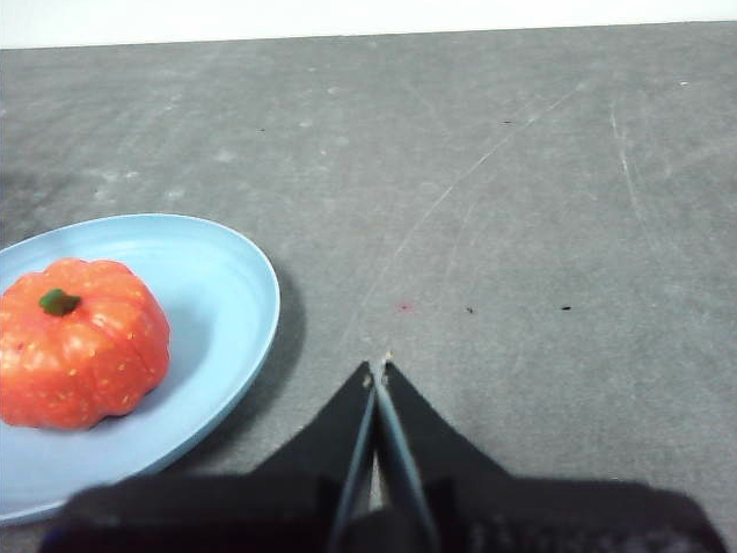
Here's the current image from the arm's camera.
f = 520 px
<question>What depth would a depth sensor at the camera report for the surface at (138,87)? Use mm.</question>
<answer>586 mm</answer>
<question>Give the depth of the surface at (400,196) relative to the camera. Use mm.</question>
<answer>385 mm</answer>
<question>What's the spatial distance between the surface at (0,173) and the surface at (512,118)? Use mm.</question>
<answer>446 mm</answer>
<question>Camera distance of the surface at (0,173)? Use mm.</question>
<answer>446 mm</answer>
